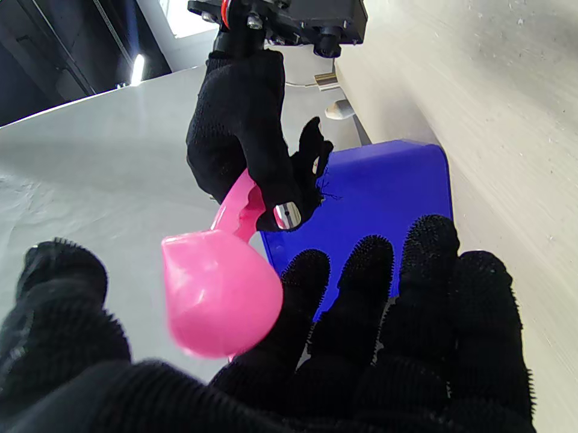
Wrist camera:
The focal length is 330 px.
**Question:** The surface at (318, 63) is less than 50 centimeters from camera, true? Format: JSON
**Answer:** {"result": false}

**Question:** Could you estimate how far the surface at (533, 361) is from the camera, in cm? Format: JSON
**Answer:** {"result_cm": 31.9}

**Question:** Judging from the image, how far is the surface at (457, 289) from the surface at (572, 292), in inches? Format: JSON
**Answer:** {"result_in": 9.0}

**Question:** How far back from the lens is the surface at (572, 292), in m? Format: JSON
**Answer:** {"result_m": 0.250}

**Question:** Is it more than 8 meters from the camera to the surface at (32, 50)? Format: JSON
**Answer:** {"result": false}

